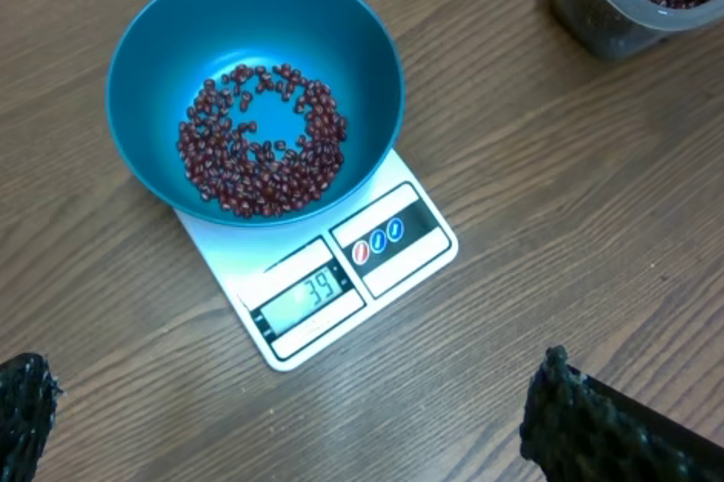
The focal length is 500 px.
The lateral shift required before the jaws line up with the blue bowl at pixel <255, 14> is 2.8 cm left.
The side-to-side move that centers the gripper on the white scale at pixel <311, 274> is 0.9 cm right.
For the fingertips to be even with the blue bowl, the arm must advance 28.2 cm.
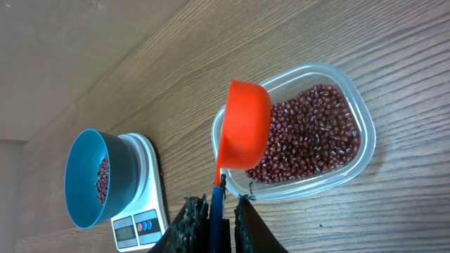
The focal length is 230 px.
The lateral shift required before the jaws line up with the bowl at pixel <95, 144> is 25.5 cm left.
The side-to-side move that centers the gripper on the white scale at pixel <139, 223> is 15.6 cm left.
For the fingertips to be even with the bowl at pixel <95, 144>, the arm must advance 32.1 cm.
